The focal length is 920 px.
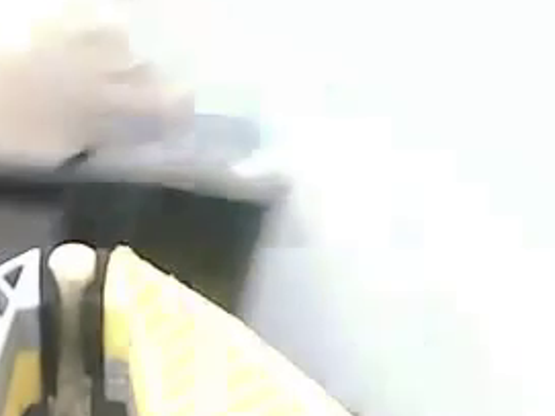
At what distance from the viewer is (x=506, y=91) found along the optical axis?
4.636 feet

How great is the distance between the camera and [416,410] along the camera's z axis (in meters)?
1.649

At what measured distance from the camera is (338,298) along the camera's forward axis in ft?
6.166

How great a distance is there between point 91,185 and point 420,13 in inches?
38.64

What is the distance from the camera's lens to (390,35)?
169.1cm

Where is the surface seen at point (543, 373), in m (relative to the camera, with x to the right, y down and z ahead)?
(0.346, 0.216, 1.335)

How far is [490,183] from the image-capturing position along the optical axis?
144.7cm

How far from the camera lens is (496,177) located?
4.716 ft

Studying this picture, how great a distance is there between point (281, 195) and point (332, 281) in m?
0.215

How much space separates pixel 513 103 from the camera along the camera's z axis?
140.3 cm

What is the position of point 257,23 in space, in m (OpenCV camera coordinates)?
(-0.042, -0.412, 2.063)

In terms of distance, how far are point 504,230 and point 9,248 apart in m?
0.840

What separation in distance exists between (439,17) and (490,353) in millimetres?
537

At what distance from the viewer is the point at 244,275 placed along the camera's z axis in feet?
6.677

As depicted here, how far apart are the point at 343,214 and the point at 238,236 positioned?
25.3 centimetres

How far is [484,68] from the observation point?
57.66 inches

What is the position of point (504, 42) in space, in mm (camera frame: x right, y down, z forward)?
(331, -246, 1418)
